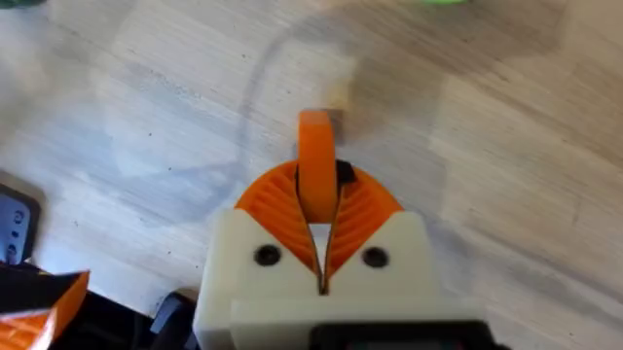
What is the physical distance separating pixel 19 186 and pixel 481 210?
14.68 inches

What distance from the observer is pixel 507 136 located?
0.822ft

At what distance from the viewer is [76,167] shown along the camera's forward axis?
28.8cm

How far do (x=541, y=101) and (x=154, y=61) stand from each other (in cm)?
27.3

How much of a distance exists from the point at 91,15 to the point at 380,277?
0.27m

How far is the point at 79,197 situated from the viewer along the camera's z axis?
29.6 centimetres

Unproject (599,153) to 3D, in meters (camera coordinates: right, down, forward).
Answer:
(0.198, -0.012, 0.248)

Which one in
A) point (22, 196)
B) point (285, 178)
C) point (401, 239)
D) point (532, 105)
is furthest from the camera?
point (22, 196)

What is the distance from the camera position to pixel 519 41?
233 millimetres

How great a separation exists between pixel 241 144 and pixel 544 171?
0.725 feet

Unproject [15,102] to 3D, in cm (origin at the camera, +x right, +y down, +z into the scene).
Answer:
(-23.4, -5.2, 27.7)

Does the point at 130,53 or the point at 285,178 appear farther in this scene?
the point at 130,53

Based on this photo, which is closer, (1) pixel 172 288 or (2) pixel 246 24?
(2) pixel 246 24

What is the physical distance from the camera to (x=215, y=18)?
24.6 cm

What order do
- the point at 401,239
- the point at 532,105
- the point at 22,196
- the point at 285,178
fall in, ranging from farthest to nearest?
the point at 22,196
the point at 532,105
the point at 285,178
the point at 401,239

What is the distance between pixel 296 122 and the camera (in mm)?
262

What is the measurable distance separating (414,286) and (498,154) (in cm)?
16.8

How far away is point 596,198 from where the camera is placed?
0.843 ft

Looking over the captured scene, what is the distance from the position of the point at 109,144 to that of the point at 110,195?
1.73 inches

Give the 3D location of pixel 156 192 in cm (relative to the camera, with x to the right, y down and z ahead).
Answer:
(-12.9, 1.8, 28.8)

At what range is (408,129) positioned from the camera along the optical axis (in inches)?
10.05

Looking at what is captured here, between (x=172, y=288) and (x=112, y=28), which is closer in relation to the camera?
(x=112, y=28)

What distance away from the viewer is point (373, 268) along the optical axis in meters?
0.14
